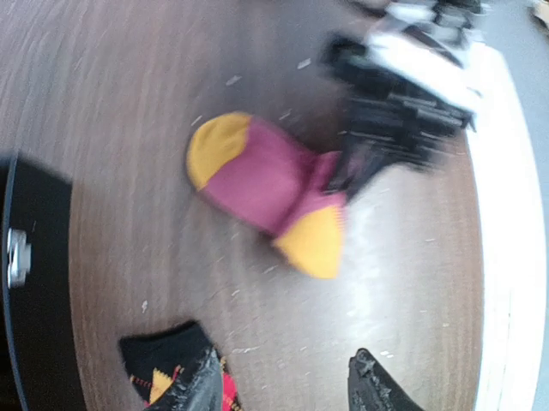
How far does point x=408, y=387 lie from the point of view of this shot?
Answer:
21.7 cm
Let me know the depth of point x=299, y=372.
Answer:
20.5 cm
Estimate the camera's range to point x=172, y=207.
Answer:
20.9 cm
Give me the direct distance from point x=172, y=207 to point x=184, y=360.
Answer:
11.5 cm
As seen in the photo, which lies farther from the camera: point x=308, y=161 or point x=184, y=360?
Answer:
Point x=308, y=161
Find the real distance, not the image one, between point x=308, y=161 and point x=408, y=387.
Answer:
22.4 cm
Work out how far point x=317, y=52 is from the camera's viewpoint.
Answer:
24.9 cm
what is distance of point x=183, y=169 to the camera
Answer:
21.4 cm
